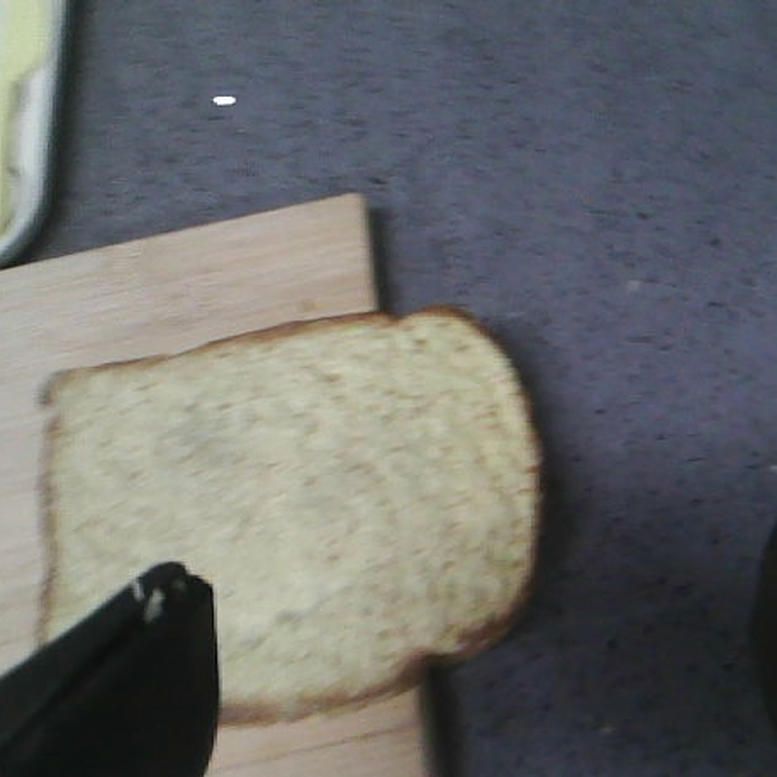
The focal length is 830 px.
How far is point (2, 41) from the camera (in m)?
0.374
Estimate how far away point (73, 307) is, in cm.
29.7
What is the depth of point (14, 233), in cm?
31.9
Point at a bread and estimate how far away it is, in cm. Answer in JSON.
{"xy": [336, 470], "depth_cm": 24.9}
